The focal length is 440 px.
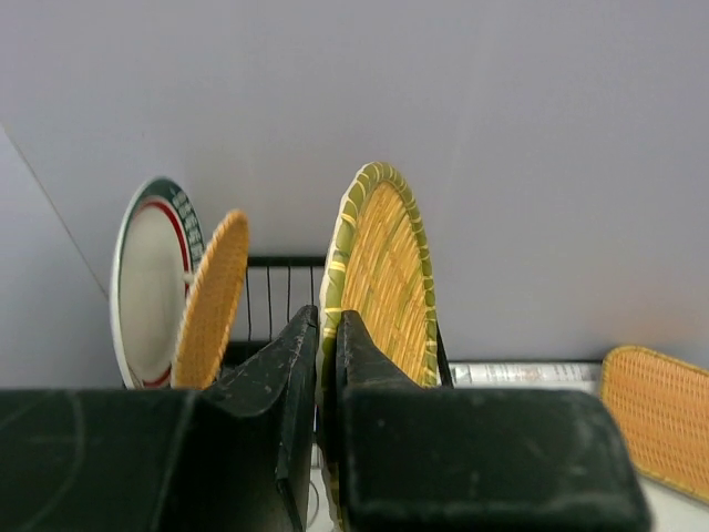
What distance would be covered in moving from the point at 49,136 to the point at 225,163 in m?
0.142

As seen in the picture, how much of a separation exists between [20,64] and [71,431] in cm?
39.0

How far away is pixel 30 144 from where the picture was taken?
35.9cm

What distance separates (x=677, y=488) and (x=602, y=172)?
0.412 m

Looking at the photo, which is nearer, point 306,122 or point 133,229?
point 133,229

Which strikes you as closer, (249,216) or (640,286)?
(249,216)

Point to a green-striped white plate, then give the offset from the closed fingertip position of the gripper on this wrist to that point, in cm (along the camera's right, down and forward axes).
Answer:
(150, 289), offset (-15.5, -0.1, 20.4)

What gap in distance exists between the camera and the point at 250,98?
1.143 ft

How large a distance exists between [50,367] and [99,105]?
0.250m

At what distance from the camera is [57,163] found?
1.227 feet

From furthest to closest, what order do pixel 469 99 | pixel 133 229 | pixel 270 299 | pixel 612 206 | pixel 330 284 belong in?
pixel 270 299
pixel 612 206
pixel 469 99
pixel 133 229
pixel 330 284

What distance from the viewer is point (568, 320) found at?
0.600 meters

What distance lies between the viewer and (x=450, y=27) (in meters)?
0.314

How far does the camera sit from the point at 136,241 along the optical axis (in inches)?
13.14

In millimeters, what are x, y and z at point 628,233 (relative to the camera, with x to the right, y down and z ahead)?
(307, -40, 468)

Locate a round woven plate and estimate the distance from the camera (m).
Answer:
(388,277), 0.212 m

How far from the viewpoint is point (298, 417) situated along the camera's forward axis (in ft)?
0.271

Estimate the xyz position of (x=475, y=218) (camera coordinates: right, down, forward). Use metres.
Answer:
(0.135, -0.053, 0.453)

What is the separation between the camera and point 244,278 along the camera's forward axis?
0.496 metres
